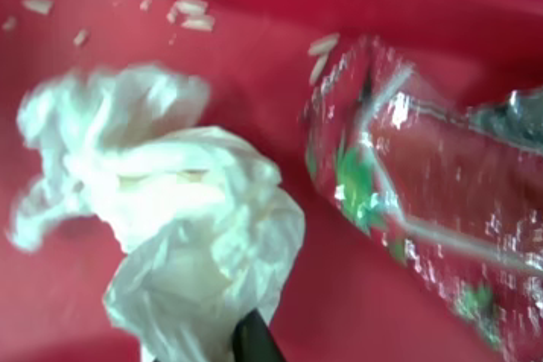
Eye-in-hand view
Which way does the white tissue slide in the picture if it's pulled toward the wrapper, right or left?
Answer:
right
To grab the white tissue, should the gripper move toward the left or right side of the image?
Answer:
left
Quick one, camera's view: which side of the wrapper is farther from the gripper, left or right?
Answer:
right
